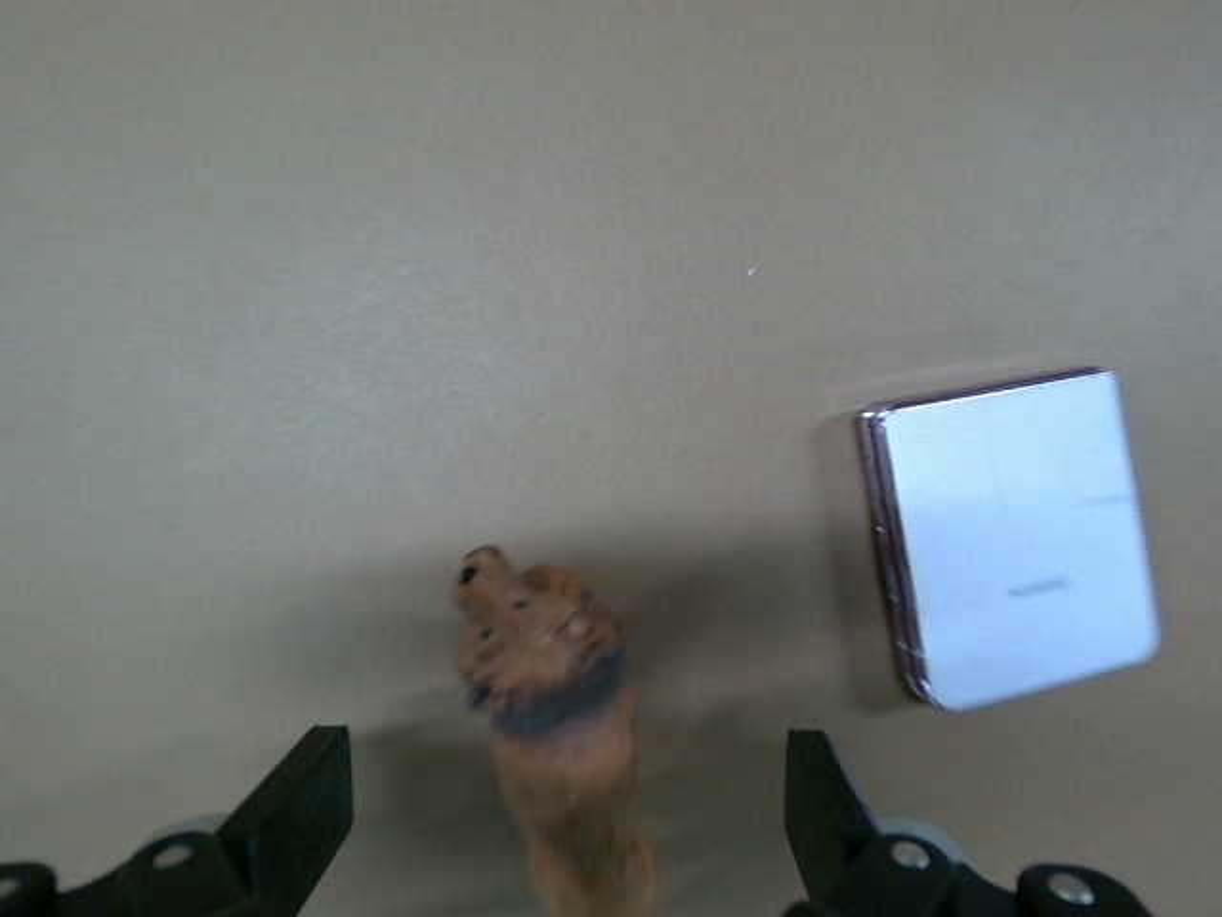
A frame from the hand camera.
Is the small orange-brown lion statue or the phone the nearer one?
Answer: The small orange-brown lion statue
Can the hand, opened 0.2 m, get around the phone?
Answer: Yep
